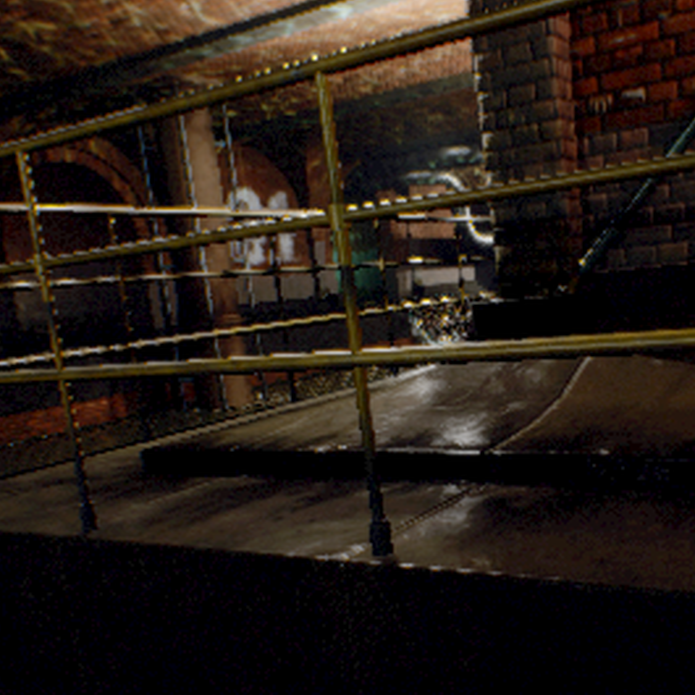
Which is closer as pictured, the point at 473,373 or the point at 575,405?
the point at 575,405

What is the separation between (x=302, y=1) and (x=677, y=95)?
8471 mm

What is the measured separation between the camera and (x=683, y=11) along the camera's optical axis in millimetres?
3736

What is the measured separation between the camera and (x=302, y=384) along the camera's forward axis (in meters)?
20.9

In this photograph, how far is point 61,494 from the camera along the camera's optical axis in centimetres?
385

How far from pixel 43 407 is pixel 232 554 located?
547 inches

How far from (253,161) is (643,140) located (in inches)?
796

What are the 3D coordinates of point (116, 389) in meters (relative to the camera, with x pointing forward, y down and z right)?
(16.79, 0.88, -4.15)

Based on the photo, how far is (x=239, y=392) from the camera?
16.6 metres

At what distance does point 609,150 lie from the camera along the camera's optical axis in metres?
4.02

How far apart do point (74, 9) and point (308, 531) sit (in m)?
11.1

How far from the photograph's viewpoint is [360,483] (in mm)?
3236

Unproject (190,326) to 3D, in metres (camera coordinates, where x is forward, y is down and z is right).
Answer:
(16.32, -0.31, -2.73)

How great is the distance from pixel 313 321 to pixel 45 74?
9.90 m

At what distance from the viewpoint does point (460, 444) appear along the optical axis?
315cm

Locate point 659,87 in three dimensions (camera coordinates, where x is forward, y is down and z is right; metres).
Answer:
(3.84, -1.21, 1.48)

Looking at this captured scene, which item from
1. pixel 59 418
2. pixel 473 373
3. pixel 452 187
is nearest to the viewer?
pixel 473 373

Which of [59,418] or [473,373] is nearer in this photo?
[473,373]

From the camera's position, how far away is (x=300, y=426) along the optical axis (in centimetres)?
403

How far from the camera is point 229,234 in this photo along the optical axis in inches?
98.5

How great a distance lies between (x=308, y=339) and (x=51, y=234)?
7.35 meters

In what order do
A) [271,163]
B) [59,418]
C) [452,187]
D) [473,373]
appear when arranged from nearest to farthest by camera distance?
1. [473,373]
2. [59,418]
3. [271,163]
4. [452,187]

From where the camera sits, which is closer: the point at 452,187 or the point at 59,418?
the point at 59,418
